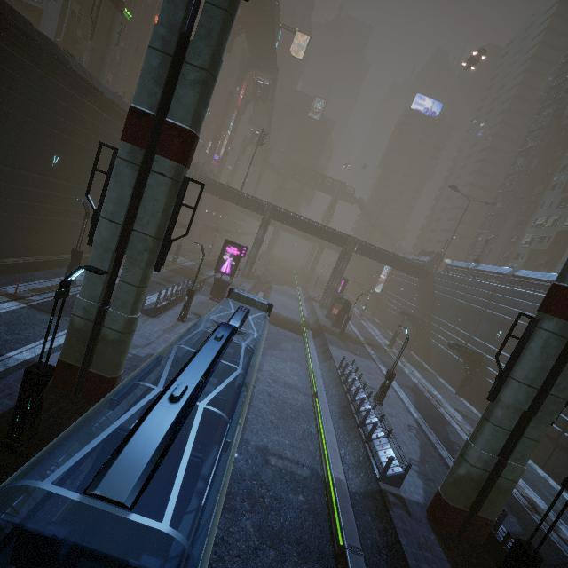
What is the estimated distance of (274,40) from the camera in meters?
49.3

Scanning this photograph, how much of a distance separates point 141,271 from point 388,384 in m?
17.0

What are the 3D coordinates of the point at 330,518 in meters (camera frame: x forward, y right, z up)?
(10.81, 1.77, -8.94)

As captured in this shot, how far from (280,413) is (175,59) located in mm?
16384

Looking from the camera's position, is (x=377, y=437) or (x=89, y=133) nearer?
(x=377, y=437)

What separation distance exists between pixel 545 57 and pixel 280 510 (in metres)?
101

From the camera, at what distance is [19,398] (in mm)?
7633

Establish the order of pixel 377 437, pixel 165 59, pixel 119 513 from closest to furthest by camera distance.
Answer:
pixel 119 513
pixel 165 59
pixel 377 437

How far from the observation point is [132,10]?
1314 inches

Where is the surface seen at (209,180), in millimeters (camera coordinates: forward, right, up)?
(45531, -12023, 16576)

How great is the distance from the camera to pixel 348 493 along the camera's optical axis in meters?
11.5

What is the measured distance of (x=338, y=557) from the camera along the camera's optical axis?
953cm

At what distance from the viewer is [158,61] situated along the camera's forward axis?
28.4 feet

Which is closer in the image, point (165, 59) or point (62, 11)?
point (165, 59)

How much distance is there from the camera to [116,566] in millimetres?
4012

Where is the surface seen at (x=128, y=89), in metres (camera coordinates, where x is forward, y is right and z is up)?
(37.84, -20.75, 25.96)

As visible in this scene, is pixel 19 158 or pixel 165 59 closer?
pixel 165 59

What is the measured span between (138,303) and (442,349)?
3508cm

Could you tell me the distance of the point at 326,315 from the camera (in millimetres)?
40188

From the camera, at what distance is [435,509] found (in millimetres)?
11148

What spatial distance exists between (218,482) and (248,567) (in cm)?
376

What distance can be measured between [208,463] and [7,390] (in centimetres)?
750

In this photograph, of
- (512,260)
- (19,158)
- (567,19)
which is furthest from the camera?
(567,19)
